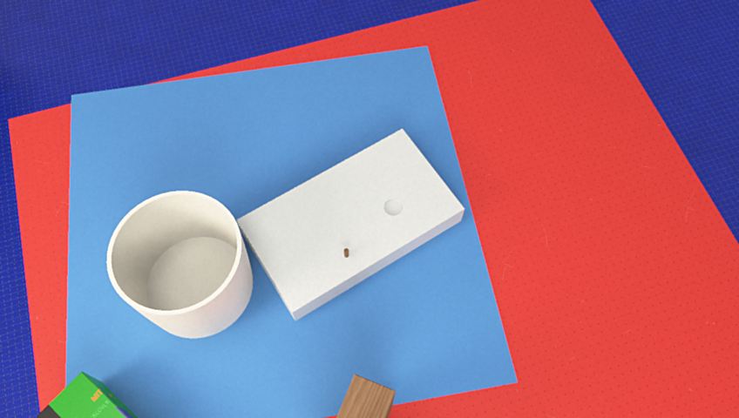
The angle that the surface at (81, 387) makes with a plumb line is 90 degrees.
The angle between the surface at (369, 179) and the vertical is 90 degrees.
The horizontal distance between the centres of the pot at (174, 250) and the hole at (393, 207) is 219 millimetres.
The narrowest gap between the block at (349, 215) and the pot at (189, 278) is 8 millimetres.
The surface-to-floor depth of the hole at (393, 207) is 4 millimetres.
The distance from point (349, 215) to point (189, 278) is 181 millimetres.
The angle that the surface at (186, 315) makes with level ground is 90 degrees.
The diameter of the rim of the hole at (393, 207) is 20 millimetres.
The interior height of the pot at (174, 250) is 94 millimetres.
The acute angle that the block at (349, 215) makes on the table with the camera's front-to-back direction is 57 degrees.
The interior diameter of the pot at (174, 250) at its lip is 115 millimetres.
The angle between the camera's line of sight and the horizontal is 65 degrees.
